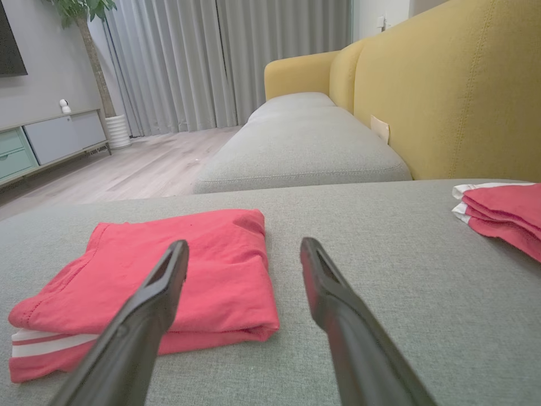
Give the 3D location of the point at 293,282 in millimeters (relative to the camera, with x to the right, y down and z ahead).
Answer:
(21, 73, 252)

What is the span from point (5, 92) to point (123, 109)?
1747mm

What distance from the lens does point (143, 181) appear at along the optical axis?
1940 mm

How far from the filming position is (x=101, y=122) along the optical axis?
114.24 inches

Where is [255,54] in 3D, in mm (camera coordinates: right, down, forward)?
(-194, -1839, 3571)

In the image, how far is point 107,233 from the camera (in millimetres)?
303

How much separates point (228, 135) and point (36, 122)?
1838mm

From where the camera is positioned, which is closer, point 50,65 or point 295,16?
point 50,65

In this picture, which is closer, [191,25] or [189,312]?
[189,312]

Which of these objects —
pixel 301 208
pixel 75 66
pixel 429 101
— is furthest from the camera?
pixel 75 66

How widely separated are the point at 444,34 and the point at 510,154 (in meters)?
0.267

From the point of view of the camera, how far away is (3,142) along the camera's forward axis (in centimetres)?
179.8

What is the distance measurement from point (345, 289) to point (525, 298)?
0.764ft

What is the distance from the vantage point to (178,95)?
380.7 cm

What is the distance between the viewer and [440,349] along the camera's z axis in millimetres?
190

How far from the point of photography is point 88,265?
0.254 metres

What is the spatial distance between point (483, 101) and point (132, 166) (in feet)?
7.982

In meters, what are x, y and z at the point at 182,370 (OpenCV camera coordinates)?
(-0.063, 0.121, 0.185)

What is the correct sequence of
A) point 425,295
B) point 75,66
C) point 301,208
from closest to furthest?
point 425,295 < point 301,208 < point 75,66

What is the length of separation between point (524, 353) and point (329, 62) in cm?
284.3

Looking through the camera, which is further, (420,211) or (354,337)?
(420,211)

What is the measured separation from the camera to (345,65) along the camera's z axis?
175.9 cm

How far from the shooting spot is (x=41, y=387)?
0.178 m
